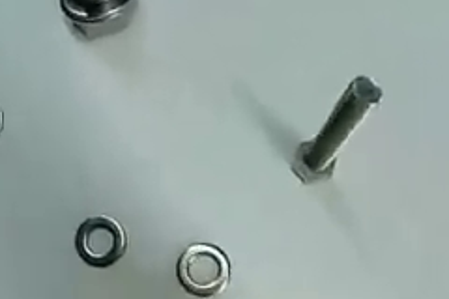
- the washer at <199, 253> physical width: 1.8 centimeters
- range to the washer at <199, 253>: 14.2 centimeters
